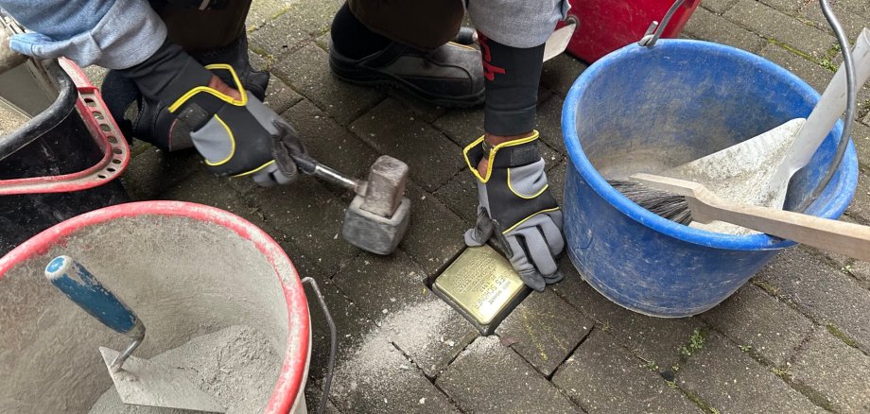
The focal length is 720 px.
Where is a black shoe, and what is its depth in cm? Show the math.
Location: (418, 73)
Edge pixels: (329, 61), (482, 78)
Apparent size = sqrt((482 - 329)**2 + (78 - 61)**2) = 154 px
Real size ~ 22.8 cm
Depth = focal length * real size / apparent size = 720 * 22.8 / 154 = 106.6 cm
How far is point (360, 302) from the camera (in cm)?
88.2
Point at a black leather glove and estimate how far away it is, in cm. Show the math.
Location: (219, 117)
Edge pixels: (146, 60), (295, 176)
Apparent size = sqrt((295 - 146)**2 + (176 - 60)**2) = 189 px
Real size ~ 21.4 cm
Depth = focal length * real size / apparent size = 720 * 21.4 / 189 = 81.5 cm
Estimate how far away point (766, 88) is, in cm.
82.8
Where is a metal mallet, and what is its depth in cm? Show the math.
Location: (371, 202)
Edge pixels: (295, 155), (402, 235)
Apparent size = sqrt((402 - 295)**2 + (235 - 155)**2) = 134 px
Real size ~ 15.6 cm
Depth = focal length * real size / apparent size = 720 * 15.6 / 134 = 83.8 cm
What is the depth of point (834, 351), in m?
0.852
